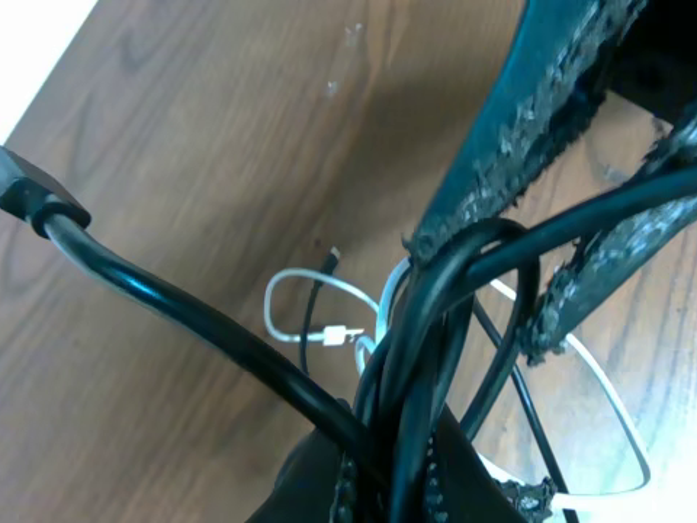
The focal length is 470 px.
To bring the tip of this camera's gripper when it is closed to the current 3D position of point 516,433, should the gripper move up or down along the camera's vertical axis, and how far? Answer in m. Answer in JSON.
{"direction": "down", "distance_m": 0.080}

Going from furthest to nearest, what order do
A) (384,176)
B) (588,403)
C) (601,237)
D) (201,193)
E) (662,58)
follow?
(201,193) > (384,176) > (588,403) > (662,58) > (601,237)

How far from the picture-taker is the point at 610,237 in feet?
0.212

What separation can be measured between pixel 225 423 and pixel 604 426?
26.0cm

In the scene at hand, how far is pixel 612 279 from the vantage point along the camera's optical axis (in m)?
0.066

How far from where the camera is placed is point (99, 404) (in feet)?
1.237

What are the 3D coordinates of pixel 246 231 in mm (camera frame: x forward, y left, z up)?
(399, 83, 25)

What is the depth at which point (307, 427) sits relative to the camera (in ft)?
1.096

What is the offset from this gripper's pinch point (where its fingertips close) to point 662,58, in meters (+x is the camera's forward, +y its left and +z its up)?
(0.007, -0.064, 0.081)

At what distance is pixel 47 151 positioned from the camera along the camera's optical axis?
480mm

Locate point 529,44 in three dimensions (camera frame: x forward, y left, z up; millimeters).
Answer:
(66, -26, 32)

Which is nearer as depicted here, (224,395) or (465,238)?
(465,238)

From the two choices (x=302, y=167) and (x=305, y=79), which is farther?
(x=305, y=79)

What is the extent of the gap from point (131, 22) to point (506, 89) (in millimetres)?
561

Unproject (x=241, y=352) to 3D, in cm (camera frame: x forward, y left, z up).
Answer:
(7.2, 1.6, -1.4)

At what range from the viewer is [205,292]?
15.28 inches

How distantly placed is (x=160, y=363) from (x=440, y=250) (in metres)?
0.349

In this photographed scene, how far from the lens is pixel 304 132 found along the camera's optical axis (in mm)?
419

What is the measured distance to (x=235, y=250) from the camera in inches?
15.53

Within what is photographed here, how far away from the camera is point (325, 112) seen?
42.1cm

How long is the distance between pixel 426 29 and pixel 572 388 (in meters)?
0.333

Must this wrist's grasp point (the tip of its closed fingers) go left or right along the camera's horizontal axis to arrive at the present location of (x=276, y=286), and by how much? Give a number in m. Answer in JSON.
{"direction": "left", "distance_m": 0.063}

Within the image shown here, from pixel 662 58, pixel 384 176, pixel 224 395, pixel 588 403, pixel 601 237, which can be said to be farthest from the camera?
pixel 384 176

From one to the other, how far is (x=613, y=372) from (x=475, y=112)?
229 millimetres

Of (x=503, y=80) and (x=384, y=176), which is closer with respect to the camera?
(x=503, y=80)

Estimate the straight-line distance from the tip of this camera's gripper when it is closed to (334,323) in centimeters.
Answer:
26.1

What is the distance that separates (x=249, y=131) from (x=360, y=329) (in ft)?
0.691
